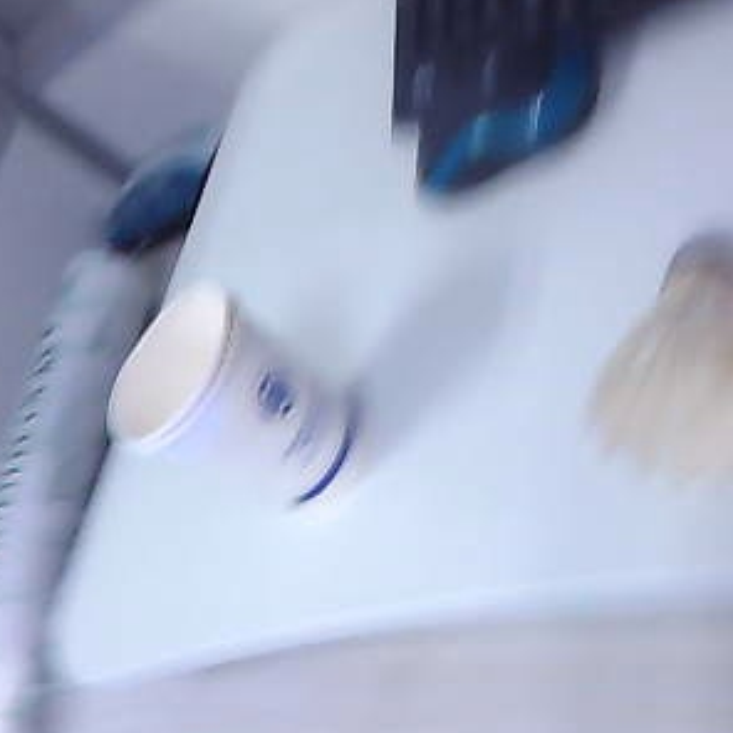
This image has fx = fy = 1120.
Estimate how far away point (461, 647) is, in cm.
47.7
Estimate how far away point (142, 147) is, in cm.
94.3
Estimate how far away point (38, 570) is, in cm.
73.1
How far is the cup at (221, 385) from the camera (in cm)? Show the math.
True size ≈ 9.8 cm
Edge pixels: (132, 351), (352, 436)
Apparent size = √((352 - 132)² + (436 - 351)²) = 236 px
Depth = focal length · true size / apparent size = 1120 · 9.8 / 236 = 46.5 cm
